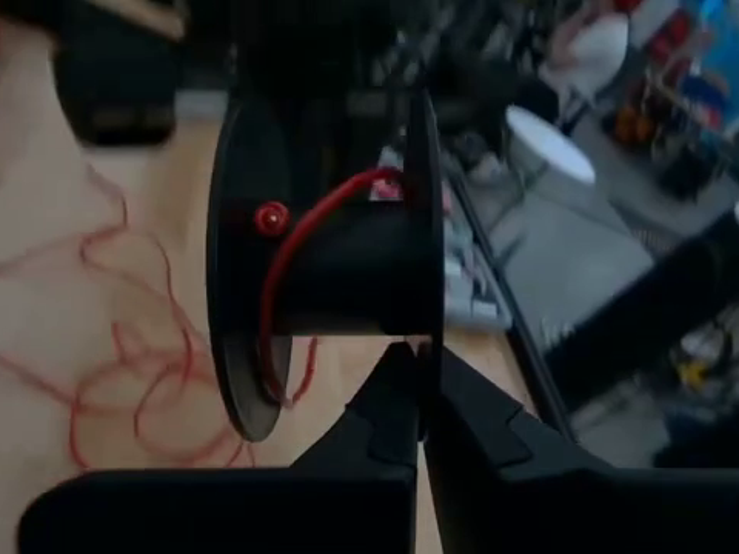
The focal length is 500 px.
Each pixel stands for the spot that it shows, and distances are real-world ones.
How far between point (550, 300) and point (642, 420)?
656 millimetres

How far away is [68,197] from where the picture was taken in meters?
0.372

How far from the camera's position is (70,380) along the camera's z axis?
0.285 m

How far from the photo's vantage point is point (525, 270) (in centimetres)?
252.6

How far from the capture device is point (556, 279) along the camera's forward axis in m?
2.629

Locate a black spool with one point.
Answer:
[321, 263]

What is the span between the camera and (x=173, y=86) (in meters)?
0.180

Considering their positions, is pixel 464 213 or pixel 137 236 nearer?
pixel 137 236

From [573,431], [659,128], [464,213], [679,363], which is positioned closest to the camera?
[573,431]

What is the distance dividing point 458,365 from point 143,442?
25.4 centimetres

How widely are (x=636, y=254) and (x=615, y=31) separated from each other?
151.7 cm

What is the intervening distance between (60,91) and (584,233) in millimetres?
3504

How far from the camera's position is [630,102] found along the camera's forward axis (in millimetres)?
4887

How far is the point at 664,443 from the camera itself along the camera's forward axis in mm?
2041

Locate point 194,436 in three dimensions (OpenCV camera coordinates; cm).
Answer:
(-10.6, 9.6, 30.1)

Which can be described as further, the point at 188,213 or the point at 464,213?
the point at 464,213

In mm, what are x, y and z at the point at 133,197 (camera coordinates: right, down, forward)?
(-192, -65, 406)

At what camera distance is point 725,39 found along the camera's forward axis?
4.357 meters
